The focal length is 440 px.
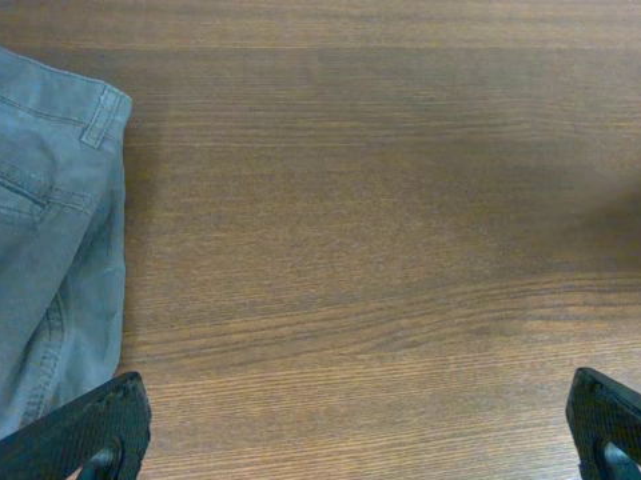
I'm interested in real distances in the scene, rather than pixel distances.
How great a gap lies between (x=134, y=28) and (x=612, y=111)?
44.6cm

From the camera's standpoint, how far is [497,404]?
290mm

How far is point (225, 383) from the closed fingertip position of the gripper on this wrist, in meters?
0.217

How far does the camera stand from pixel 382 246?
33.0cm

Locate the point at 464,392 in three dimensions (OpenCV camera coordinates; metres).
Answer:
(0.100, 0.107, 0.293)

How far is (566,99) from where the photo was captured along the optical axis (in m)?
0.390

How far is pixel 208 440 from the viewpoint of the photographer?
279 millimetres

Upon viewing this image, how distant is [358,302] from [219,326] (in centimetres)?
9.8

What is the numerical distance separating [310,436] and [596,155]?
13.35 inches

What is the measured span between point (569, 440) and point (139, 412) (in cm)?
30.0

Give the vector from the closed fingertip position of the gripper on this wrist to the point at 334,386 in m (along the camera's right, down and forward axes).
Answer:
(0.002, 0.065, 0.198)

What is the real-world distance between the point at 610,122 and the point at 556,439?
0.292 metres

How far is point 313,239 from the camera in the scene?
33.1cm

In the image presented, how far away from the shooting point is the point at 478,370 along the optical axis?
29.9cm

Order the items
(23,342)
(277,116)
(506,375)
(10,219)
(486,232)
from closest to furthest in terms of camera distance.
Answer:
(23,342) → (10,219) → (506,375) → (486,232) → (277,116)

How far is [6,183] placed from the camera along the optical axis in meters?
0.274

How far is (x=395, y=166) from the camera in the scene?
0.357 meters

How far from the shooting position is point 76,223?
281 mm

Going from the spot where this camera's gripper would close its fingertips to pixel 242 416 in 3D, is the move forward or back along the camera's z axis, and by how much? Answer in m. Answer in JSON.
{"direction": "forward", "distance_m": 0.190}

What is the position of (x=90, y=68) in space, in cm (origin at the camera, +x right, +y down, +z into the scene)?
(-19.1, -14.3, 37.9)

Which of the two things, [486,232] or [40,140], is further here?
[486,232]

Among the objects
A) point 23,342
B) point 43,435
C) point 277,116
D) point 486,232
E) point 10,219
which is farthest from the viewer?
point 277,116

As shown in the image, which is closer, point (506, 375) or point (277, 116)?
point (506, 375)

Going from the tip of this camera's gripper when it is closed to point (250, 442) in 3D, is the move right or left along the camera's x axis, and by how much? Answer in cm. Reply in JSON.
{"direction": "left", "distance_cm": 5.2}

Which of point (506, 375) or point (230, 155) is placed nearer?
point (506, 375)

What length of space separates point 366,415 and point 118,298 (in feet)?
0.601

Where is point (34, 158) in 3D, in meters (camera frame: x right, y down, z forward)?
(-0.181, -0.052, 0.293)
